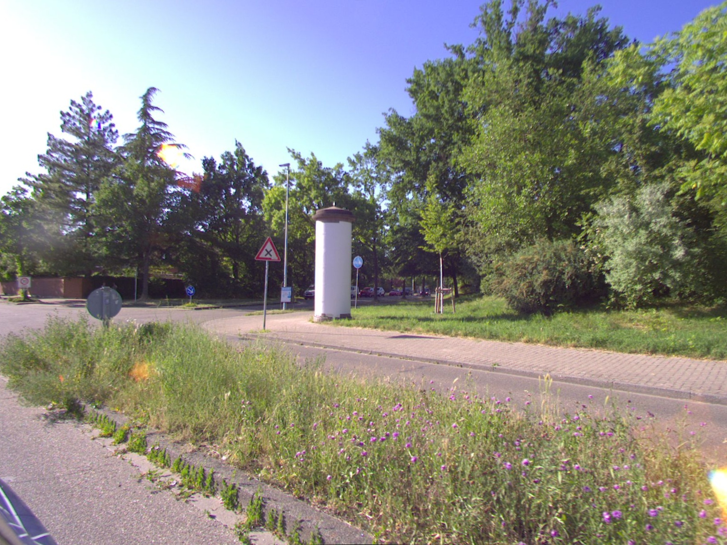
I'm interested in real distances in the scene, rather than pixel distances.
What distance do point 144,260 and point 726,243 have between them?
1792 inches

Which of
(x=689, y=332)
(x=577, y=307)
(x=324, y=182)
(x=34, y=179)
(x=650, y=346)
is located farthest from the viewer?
(x=34, y=179)

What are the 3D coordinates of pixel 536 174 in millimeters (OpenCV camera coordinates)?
(7680, -4242, 20069)

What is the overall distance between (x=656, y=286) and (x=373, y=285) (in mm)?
32119

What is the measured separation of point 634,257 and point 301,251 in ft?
140

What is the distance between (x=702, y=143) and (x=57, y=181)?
44502mm

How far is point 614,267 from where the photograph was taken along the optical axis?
1398cm

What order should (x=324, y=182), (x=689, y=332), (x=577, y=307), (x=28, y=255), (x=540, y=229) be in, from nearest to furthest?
(x=689, y=332) → (x=577, y=307) → (x=540, y=229) → (x=324, y=182) → (x=28, y=255)

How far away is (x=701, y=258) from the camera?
1172 centimetres

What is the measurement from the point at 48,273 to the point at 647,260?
5003 cm

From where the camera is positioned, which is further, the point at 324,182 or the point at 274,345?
the point at 324,182

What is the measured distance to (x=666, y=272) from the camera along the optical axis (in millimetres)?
11196

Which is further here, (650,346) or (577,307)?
(577,307)

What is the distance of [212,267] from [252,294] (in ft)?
22.4

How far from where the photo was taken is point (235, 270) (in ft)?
159

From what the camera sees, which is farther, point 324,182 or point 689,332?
point 324,182

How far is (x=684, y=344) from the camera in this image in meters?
9.33

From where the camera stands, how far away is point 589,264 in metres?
14.3

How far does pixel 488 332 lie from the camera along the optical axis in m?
12.1

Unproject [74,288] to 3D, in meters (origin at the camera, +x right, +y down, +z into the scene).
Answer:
(-26.46, 1.42, 41.45)

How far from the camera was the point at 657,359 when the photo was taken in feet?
29.0

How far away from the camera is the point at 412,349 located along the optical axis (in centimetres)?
1083

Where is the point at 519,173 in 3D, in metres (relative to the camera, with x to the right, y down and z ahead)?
(6.71, -4.13, 19.49)
